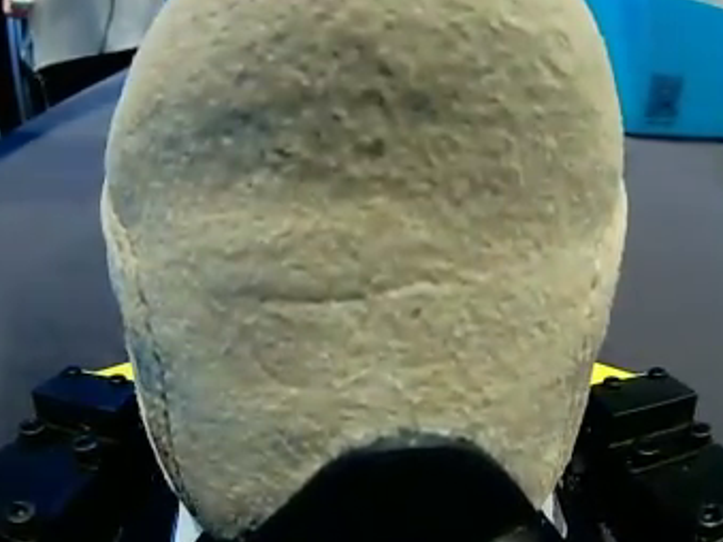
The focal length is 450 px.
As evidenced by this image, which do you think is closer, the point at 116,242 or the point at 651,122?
the point at 116,242

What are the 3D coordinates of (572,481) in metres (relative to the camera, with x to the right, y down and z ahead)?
(0.042, 0.045, 0.078)

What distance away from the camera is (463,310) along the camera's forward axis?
2.15 inches

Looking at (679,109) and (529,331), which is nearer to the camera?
(529,331)

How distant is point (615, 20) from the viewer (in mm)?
327

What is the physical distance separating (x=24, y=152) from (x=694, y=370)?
489mm

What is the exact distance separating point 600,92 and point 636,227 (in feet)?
0.67

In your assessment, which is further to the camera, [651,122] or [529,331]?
[651,122]

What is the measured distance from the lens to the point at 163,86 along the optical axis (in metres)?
0.05

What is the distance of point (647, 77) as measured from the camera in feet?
1.03

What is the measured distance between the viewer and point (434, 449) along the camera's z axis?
54 millimetres

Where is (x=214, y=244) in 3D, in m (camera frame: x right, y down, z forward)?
(-0.018, -0.003, 0.054)

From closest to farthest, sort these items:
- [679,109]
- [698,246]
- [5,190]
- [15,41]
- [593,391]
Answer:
[593,391], [698,246], [5,190], [679,109], [15,41]

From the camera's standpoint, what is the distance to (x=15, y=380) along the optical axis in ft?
0.42

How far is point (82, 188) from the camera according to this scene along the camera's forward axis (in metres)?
0.26

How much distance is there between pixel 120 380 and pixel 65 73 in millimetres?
1056

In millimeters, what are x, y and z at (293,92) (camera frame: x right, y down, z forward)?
(-8, -20, 48)

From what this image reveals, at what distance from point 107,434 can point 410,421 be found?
0.177ft

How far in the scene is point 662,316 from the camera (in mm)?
158

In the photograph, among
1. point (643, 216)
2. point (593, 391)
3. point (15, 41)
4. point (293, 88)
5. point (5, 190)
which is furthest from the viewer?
point (15, 41)

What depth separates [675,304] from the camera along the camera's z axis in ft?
0.54

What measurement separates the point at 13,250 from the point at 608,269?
26.4 cm
